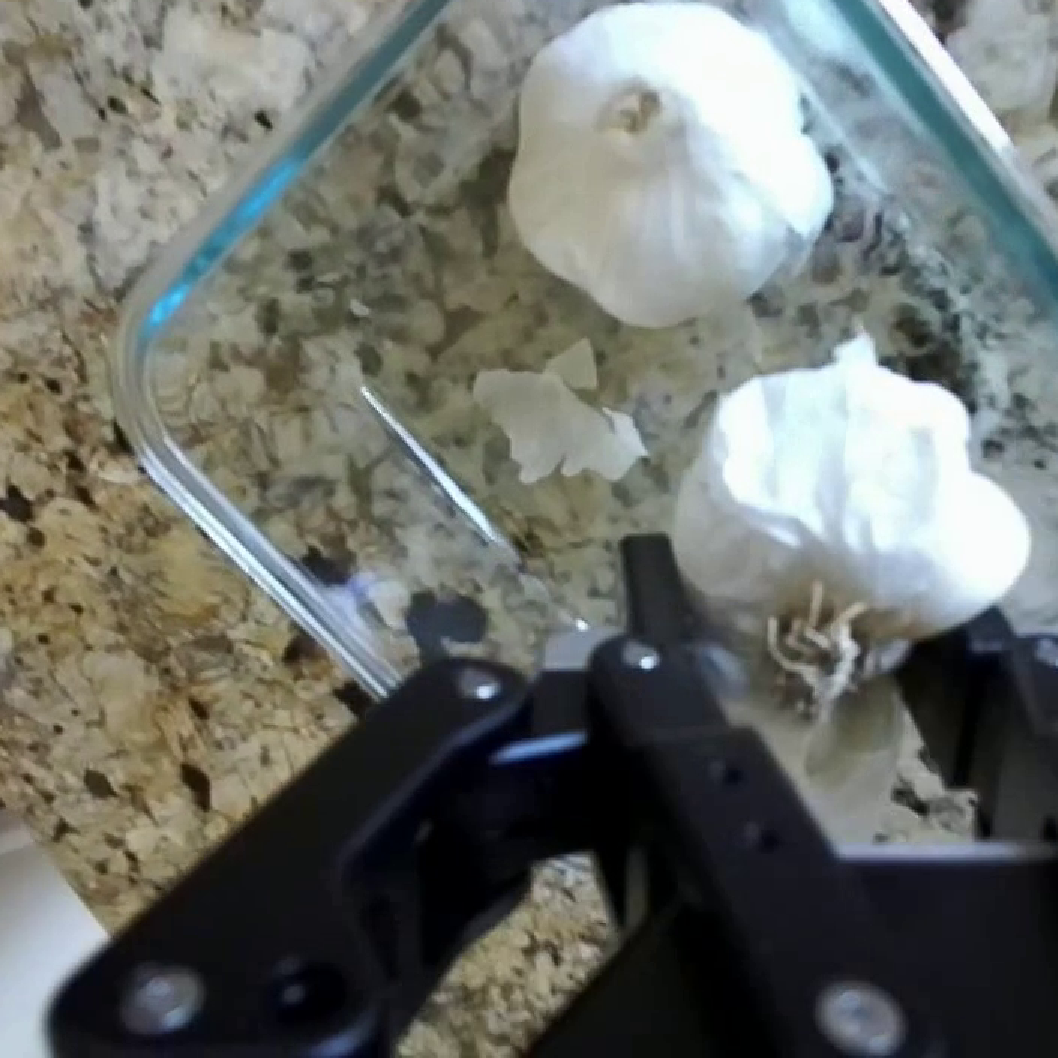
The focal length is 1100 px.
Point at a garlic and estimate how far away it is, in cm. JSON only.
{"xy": [673, 192], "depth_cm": 20.2}
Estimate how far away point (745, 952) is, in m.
0.07
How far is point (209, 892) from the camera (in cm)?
8.9
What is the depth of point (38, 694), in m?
0.34
